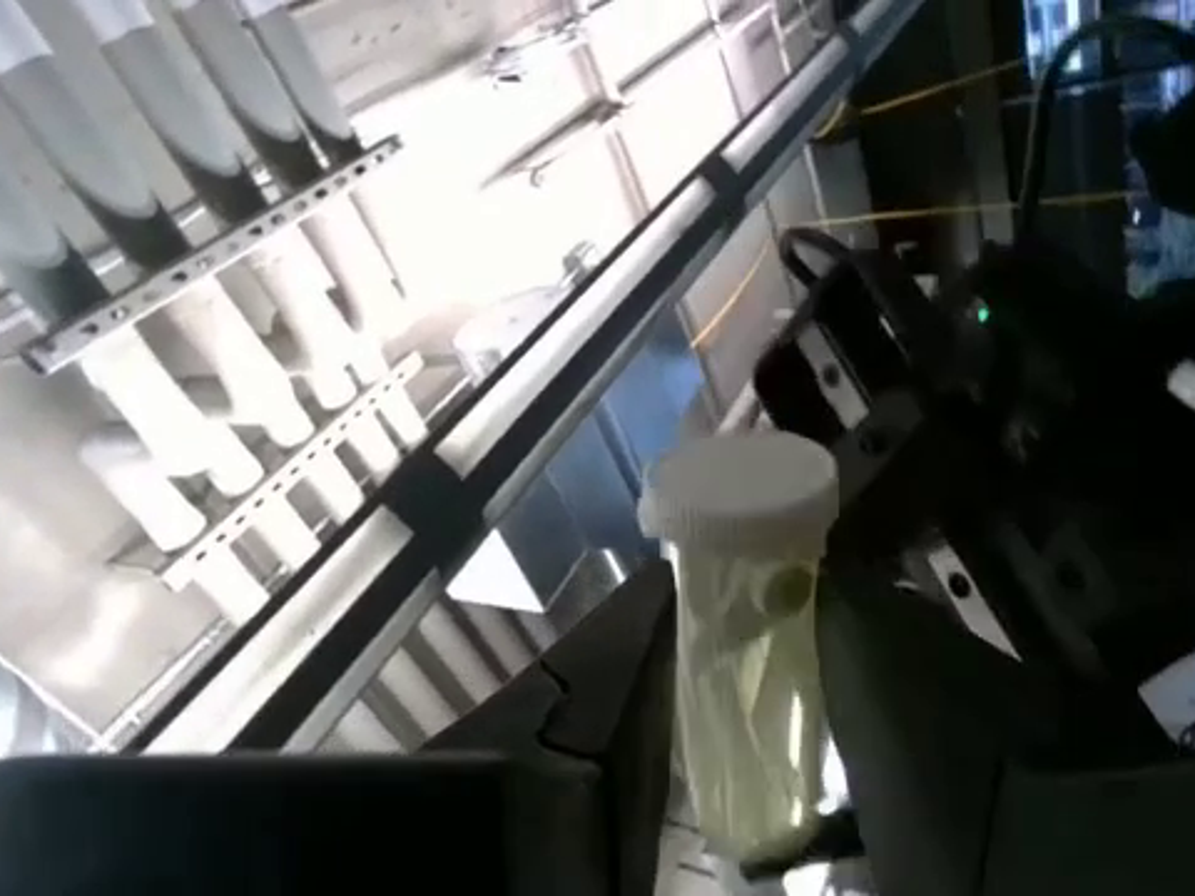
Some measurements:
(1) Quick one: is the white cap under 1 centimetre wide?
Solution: no
